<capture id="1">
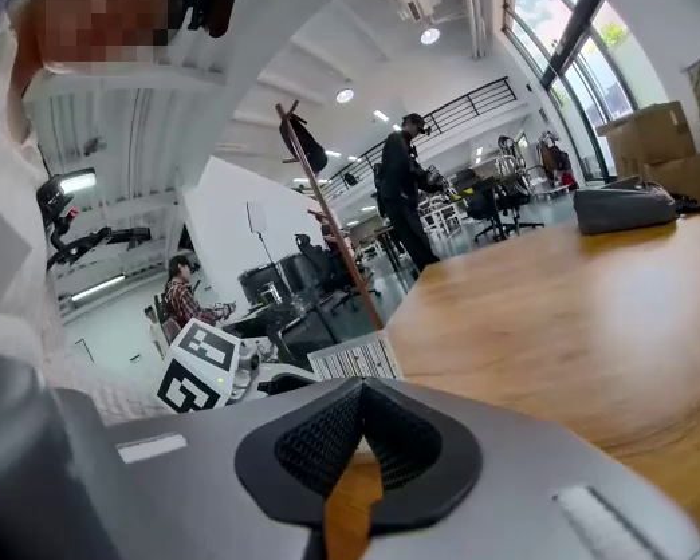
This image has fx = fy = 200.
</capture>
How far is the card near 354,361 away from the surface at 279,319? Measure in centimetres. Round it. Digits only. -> 126
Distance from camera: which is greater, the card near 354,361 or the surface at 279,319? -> surface at 279,319
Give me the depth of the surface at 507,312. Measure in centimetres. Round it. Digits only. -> 32
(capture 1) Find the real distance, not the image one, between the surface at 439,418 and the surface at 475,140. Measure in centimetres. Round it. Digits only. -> 729
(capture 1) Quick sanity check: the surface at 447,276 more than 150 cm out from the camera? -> no
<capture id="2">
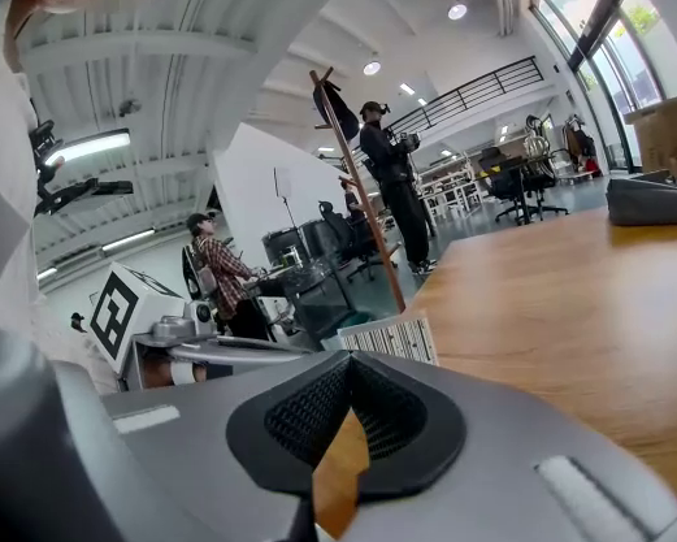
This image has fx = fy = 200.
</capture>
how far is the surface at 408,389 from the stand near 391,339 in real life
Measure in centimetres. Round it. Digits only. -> 12
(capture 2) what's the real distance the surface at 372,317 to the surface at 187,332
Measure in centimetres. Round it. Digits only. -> 149
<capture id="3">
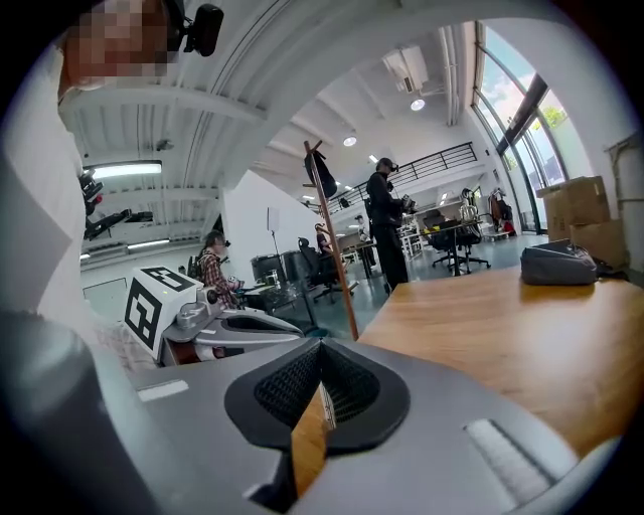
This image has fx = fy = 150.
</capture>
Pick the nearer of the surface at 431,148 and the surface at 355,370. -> surface at 355,370
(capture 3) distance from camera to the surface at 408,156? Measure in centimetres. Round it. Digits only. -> 487
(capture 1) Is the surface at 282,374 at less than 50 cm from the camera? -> yes
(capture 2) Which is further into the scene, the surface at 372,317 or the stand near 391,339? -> surface at 372,317
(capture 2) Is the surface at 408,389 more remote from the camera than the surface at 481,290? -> no
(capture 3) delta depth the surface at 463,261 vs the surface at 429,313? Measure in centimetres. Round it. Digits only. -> 157
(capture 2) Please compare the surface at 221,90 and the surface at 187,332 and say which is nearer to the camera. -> surface at 187,332
